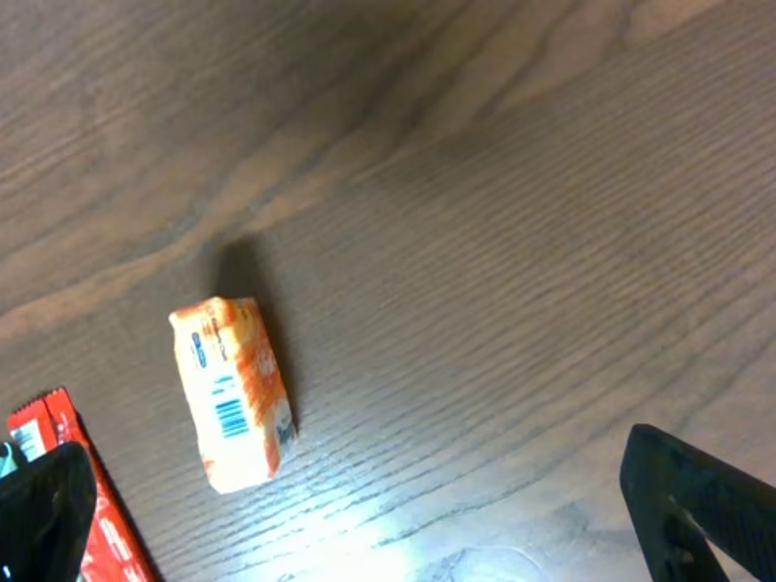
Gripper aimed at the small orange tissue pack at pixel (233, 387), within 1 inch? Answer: nope
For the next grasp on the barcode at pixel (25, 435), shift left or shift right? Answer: left
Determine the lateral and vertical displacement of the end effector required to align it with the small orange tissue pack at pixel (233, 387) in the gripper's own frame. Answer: left 4.4 centimetres; down 4.8 centimetres
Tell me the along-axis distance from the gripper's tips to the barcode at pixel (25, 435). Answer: 13.6 centimetres
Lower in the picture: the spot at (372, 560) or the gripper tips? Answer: the spot at (372, 560)
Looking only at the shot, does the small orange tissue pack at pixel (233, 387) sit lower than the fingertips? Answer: nope
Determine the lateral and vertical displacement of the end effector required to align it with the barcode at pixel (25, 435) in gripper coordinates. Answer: left 16.3 centimetres; down 10.6 centimetres
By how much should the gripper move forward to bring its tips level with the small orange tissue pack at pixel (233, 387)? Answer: 9.7 centimetres
